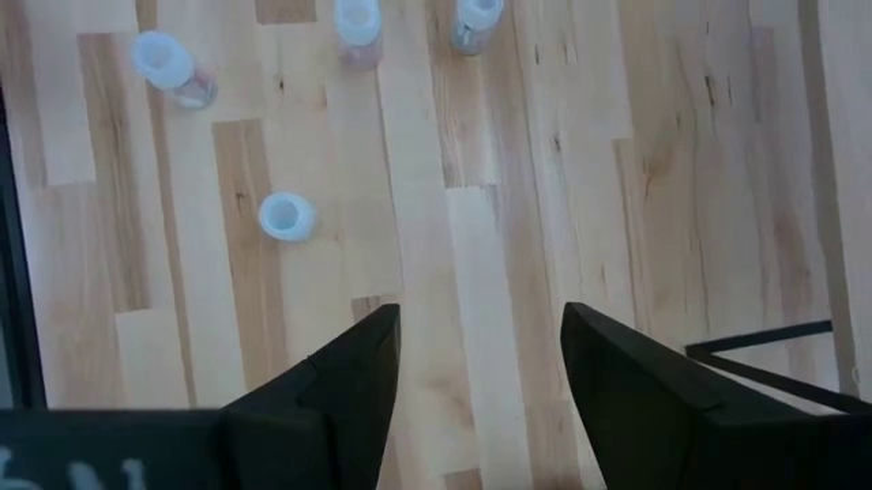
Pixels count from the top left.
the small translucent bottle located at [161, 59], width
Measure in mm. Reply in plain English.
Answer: The width across the small translucent bottle located at [161, 59] works out to 33 millimetres.
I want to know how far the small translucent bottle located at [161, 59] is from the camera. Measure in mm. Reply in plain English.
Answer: The z-distance from the camera to the small translucent bottle located at [161, 59] is 287 millimetres.
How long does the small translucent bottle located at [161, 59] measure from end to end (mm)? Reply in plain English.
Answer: Physically, the small translucent bottle located at [161, 59] is about 65 millimetres in length.
